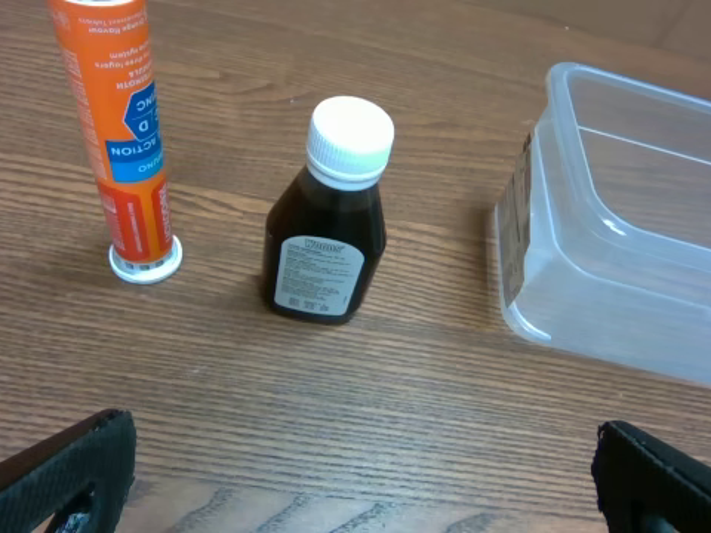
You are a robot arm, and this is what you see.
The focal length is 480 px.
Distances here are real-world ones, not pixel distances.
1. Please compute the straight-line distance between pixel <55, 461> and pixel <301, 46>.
39.1 centimeters
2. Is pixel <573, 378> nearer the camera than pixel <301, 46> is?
Yes
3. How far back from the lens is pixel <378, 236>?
20.1 centimeters
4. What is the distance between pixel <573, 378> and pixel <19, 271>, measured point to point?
28.3 centimeters
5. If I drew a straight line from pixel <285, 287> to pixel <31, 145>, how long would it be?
18.0 centimeters
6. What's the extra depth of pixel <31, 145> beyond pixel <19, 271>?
4.8 centimeters
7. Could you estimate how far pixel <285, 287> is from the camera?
22.2 centimeters
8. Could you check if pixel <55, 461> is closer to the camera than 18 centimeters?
Yes
